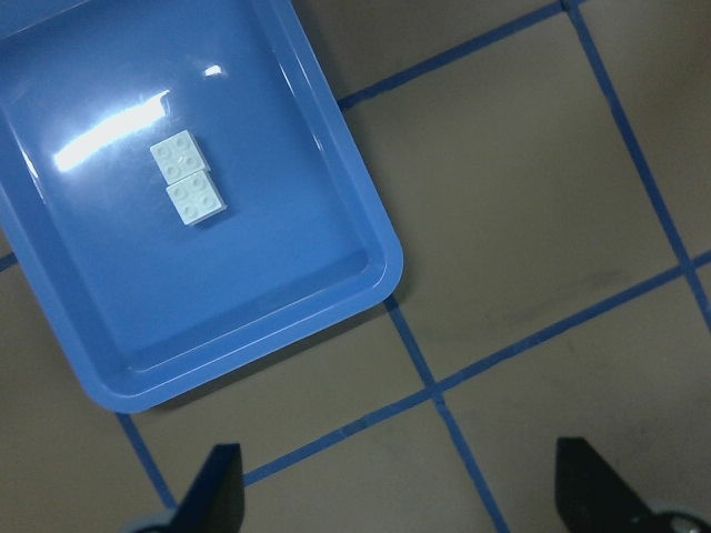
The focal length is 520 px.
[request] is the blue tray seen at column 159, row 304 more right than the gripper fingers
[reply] no
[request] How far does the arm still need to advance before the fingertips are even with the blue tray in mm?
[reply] Along the gripper's pointing direction, the blue tray lies ahead of the fingertips by 258 mm.
